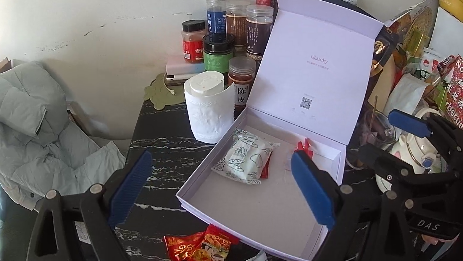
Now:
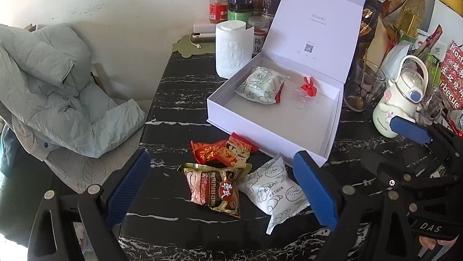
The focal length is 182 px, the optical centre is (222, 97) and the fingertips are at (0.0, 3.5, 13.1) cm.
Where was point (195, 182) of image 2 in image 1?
out of view
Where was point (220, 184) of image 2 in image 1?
out of view
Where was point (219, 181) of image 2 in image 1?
out of view
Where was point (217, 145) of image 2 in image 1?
[192, 242]
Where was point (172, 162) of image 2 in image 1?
[148, 252]
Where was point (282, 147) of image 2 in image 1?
[264, 248]
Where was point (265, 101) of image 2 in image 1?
[249, 183]
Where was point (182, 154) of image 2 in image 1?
[157, 244]
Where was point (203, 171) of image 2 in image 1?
out of view
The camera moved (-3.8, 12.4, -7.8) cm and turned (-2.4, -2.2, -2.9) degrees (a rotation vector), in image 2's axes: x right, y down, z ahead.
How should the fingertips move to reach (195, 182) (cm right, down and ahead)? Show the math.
Match in image 1: out of view, so can't triangulate
Estimated depth ~ 22.4 cm
Right of the camera ~ -3.5 cm
Down from the camera ~ 11.3 cm
From the fingertips = (right, down, depth) - fingertips = (-3.5, 11.3, 22.4) - (0.0, 3.5, 13.1) = (-3.5, 7.8, 9.3) cm
Between the fingers? no
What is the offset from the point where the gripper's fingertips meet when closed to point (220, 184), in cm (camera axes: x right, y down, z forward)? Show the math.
Match in image 1: out of view, so can't triangulate
Estimated depth ~ 21.9 cm
Right of the camera ~ -0.2 cm
Down from the camera ~ 11.4 cm
From the fingertips = (right, down, depth) - fingertips = (-0.2, 11.4, 21.9) - (0.0, 3.5, 13.1) = (-0.2, 7.9, 8.8) cm
Between the fingers? no
